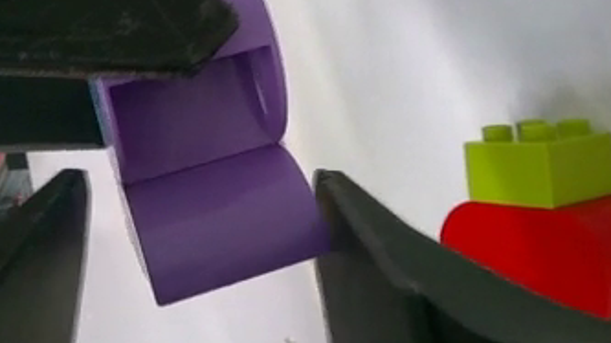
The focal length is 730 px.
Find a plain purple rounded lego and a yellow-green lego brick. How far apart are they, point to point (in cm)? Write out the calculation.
Plain purple rounded lego: at (232, 221), depth ≈ 12.5 cm
Yellow-green lego brick: at (542, 165), depth ≈ 21.0 cm
Gap in the image plane ≈ 9.3 cm
Depth gap = 21.0 - 12.5 = 8.5 cm
Total distance = √(gap in the image plane² + depth gap²) = √(9.3² + 8.5²) = 12.6 cm
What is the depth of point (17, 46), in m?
0.110
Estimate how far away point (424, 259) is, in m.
0.096
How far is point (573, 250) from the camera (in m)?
0.202
